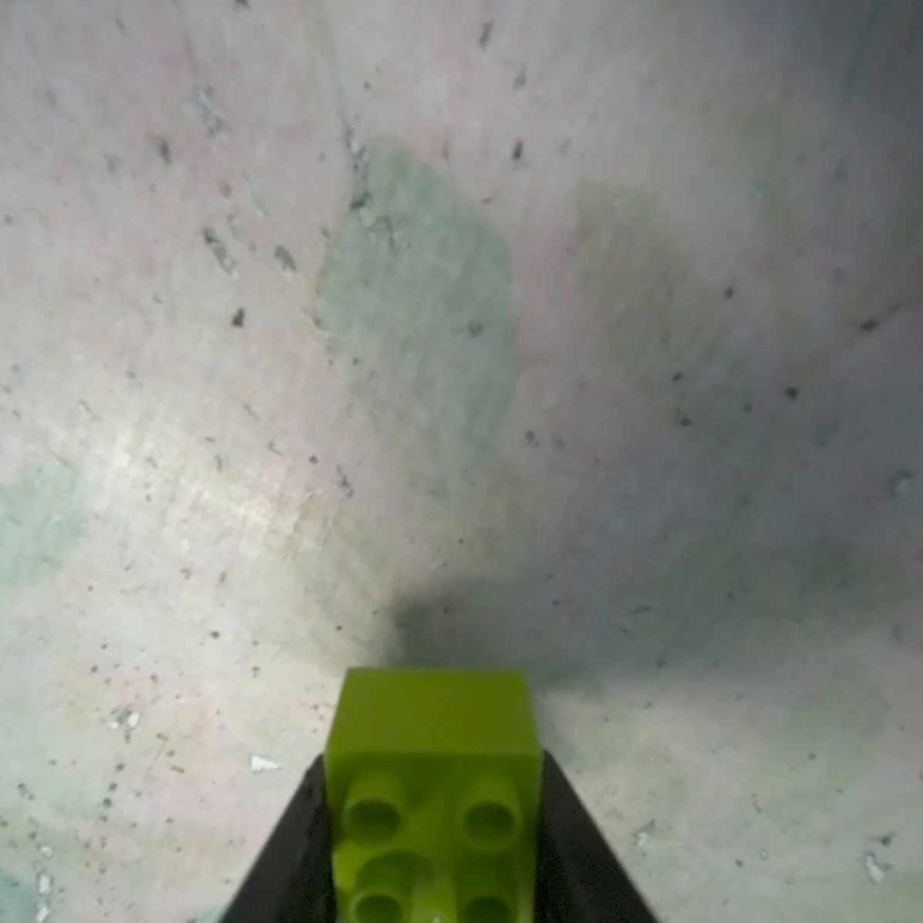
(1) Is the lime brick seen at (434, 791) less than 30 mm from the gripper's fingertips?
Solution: yes
